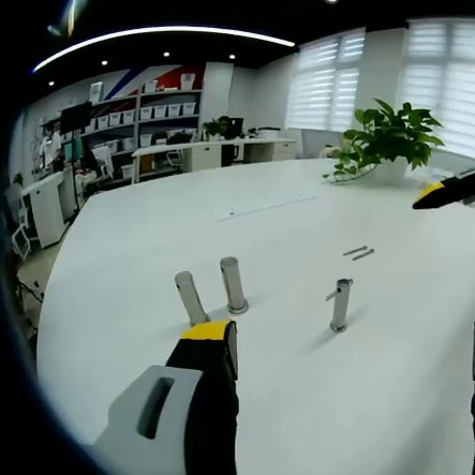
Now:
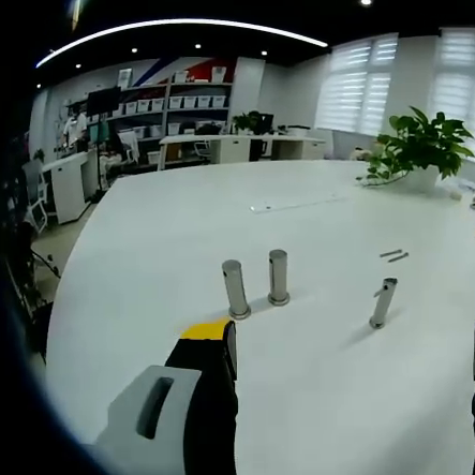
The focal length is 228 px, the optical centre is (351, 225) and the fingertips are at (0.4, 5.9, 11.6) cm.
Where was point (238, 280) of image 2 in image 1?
[191, 292]
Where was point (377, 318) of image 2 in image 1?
[338, 322]
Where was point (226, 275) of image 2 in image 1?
[179, 287]
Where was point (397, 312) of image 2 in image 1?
[360, 312]
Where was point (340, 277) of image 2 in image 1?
[300, 280]
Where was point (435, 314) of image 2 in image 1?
[402, 312]
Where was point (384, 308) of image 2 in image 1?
[342, 310]
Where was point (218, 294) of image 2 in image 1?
[180, 306]
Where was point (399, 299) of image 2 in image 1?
[359, 300]
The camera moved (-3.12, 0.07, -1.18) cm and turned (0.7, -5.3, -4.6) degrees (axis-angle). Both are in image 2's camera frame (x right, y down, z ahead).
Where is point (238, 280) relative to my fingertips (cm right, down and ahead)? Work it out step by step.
Same point in image 1: (191, 292)
Lens distortion: too large to triangulate
Depth by eye: about 19.7 cm
Right of the camera: about -11.0 cm
Down from the camera: about 5.4 cm
Offset = (right, down, depth) - fingertips = (-11.0, 5.4, 19.7) - (0.4, 5.9, 11.6) = (-11.4, -0.5, 8.1) cm
Between the fingers? no
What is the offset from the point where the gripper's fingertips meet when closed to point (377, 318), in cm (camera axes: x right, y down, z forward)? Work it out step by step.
Same point in image 1: (338, 322)
Lens distortion: too large to triangulate
Depth by eye: about 23.3 cm
Right of the camera: about 2.8 cm
Down from the camera: about 10.2 cm
Offset = (right, down, depth) - fingertips = (2.8, 10.2, 23.3) - (0.4, 5.9, 11.6) = (2.4, 4.3, 11.7) cm
Between the fingers? no
